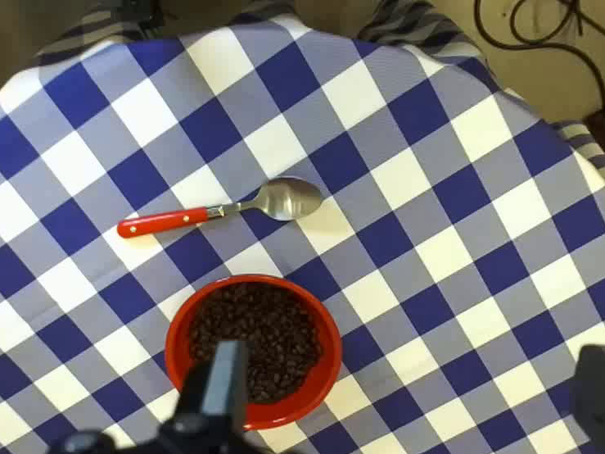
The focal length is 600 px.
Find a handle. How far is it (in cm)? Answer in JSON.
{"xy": [160, 222], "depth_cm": 55.1}
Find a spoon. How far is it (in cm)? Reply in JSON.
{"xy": [288, 197], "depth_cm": 53.4}
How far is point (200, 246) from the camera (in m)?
0.572
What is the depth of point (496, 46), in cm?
125.3
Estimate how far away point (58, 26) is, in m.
1.166
